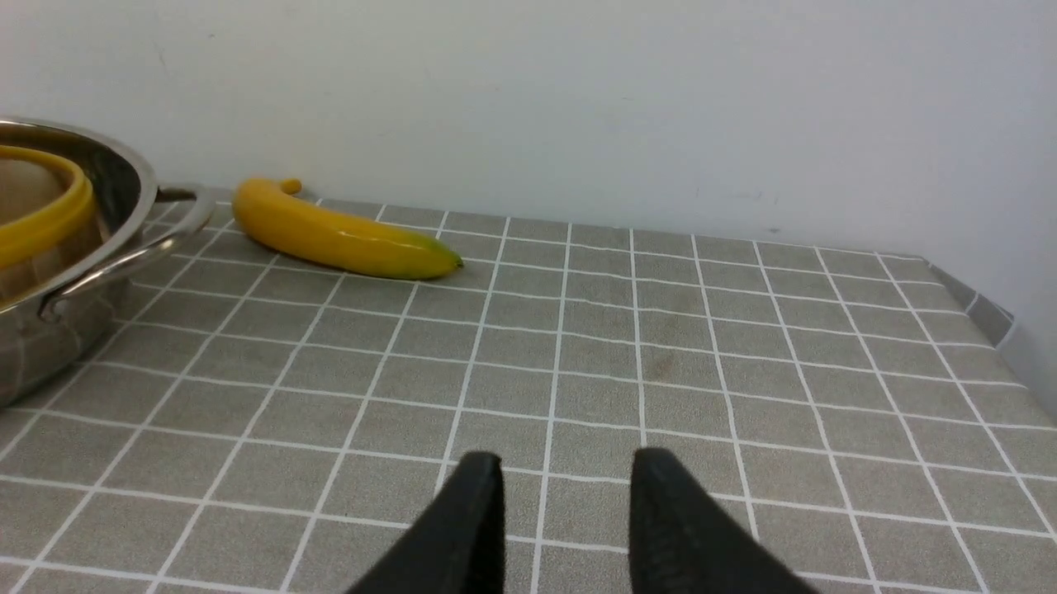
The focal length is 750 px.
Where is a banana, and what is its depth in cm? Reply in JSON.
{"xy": [347, 242], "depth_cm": 48.7}
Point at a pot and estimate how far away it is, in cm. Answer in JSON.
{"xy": [56, 318], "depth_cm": 34.8}
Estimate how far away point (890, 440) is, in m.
0.394
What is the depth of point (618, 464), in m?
0.364
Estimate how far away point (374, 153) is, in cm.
58.3
